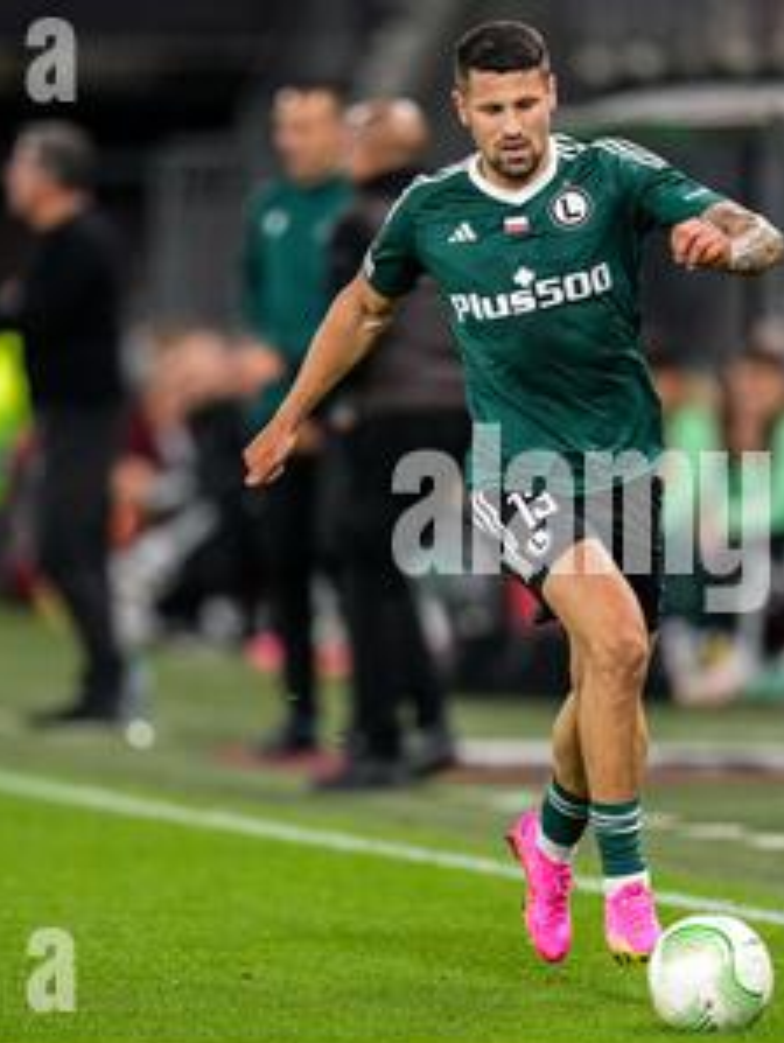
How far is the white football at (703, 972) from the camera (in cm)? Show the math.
Edge pixels: (646, 972), (775, 972)
True size ≈ 28.9 cm
Size in the image = 775 - 646 = 129 px
Focal length ≈ 4580 px
Depth = focal length · true size / size in the image = 4580 · 28.9 / 129 = 1026.1 cm
